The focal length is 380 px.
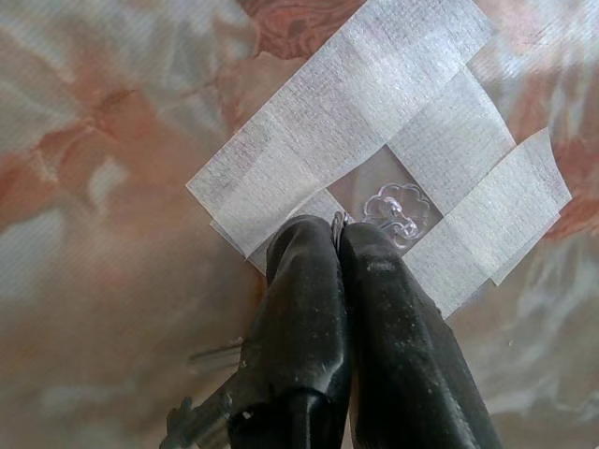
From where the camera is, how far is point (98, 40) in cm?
9.4

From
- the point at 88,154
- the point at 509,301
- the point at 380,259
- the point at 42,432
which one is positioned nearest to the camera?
the point at 380,259

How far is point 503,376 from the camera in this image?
16.0 cm

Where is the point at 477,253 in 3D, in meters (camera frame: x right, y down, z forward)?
(0.064, 0.013, 0.135)

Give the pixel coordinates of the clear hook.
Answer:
(397,209)

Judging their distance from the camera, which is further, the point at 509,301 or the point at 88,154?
the point at 509,301

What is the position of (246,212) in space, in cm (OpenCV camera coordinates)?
(-1.5, -0.1, 11.4)

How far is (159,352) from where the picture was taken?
122 millimetres

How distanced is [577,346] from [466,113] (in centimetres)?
12.2

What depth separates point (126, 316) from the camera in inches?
4.57

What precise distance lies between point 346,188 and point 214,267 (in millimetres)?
48

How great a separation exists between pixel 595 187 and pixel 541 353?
7.3 centimetres

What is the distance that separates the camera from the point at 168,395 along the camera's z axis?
127mm

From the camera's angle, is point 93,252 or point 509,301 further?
point 509,301

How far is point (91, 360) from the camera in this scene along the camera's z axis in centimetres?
11.8

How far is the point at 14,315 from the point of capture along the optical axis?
0.359ft

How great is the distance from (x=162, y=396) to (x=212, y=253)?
55mm

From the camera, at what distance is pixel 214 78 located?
4.01 inches
